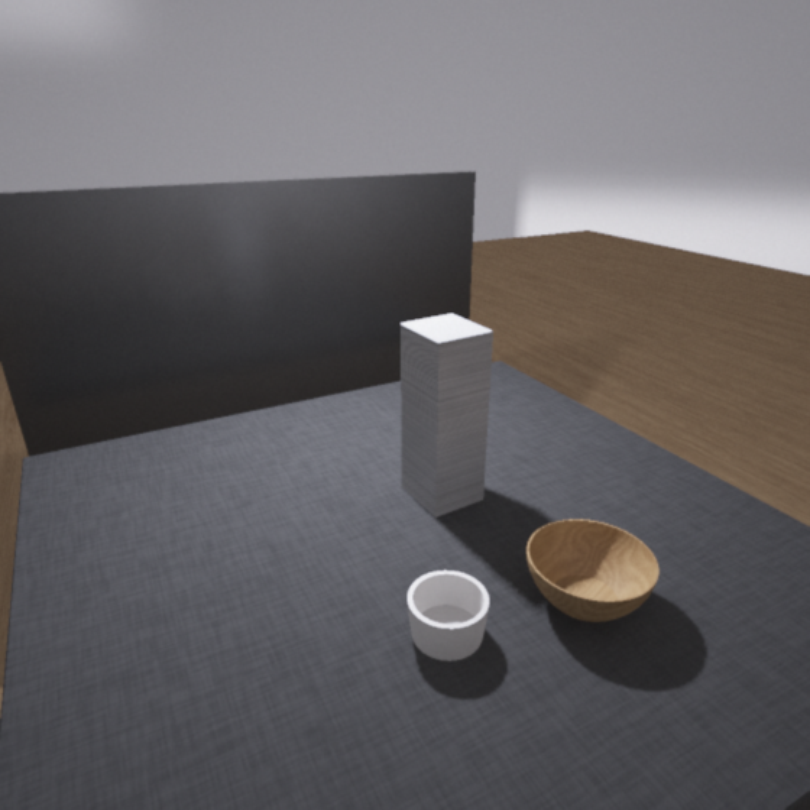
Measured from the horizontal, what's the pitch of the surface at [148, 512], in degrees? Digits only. 0
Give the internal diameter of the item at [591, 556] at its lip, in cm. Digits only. 12
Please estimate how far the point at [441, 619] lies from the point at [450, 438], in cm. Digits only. 21
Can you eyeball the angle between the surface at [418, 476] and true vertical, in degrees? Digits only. 0
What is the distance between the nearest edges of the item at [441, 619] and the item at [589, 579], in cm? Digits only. 5
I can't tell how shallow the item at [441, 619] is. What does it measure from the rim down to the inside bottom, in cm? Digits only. 4
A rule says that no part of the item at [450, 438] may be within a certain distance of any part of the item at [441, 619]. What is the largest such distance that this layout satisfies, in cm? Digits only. 15
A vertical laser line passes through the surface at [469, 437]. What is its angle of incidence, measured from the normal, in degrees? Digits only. 90
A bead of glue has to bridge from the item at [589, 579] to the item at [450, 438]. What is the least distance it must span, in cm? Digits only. 14
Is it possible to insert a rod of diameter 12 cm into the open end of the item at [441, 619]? No
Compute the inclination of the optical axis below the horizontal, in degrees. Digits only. 25
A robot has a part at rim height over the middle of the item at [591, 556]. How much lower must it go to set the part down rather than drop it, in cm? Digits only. 5
